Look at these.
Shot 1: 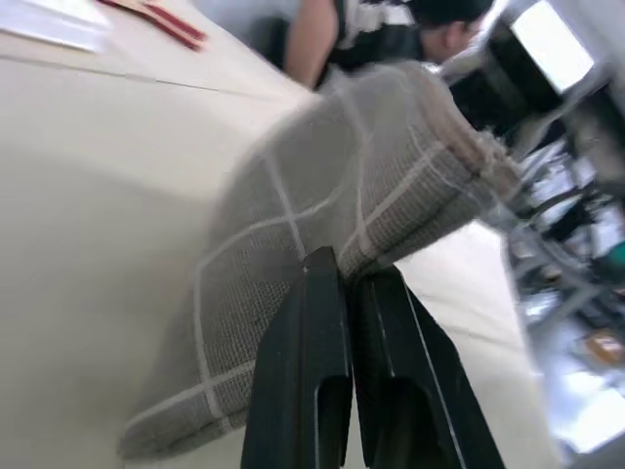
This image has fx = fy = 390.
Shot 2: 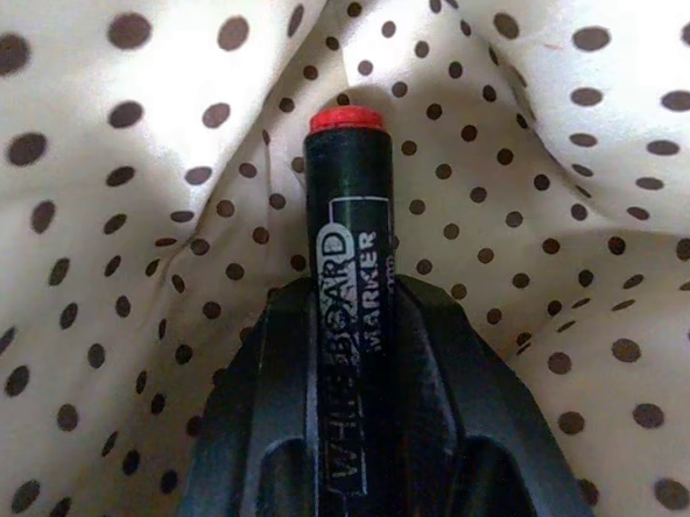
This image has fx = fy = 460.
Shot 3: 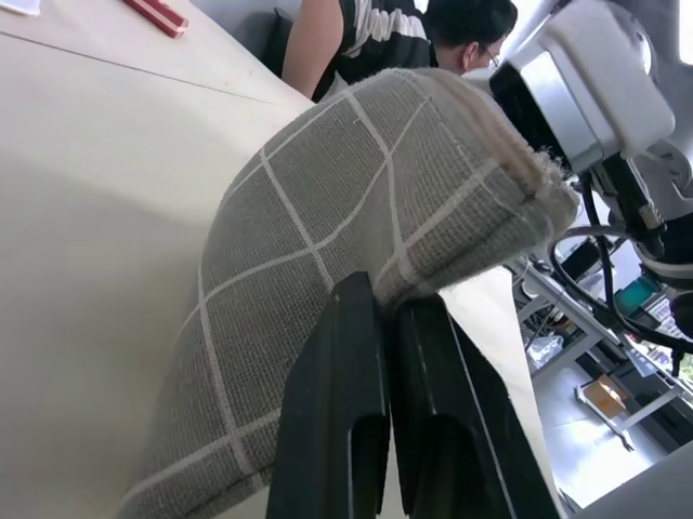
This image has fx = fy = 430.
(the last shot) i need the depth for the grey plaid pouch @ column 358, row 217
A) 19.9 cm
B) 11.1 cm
B
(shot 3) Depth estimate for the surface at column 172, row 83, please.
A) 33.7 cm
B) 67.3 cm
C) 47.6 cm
A
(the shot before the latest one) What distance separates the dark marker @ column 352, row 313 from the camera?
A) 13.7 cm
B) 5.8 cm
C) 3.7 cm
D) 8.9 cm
D
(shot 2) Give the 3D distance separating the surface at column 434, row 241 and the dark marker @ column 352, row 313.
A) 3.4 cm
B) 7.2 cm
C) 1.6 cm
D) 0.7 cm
A
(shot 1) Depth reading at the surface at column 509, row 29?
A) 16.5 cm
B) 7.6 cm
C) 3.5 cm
A
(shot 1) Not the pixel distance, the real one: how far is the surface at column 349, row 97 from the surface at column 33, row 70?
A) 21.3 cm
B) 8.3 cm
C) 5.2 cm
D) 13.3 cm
A
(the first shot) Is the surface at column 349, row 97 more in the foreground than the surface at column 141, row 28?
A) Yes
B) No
A
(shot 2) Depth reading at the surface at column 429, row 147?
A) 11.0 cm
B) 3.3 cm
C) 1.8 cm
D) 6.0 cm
A
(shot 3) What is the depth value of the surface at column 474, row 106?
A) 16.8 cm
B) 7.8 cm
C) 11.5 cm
B
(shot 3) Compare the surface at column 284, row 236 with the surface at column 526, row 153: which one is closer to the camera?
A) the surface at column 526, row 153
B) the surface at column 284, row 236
A
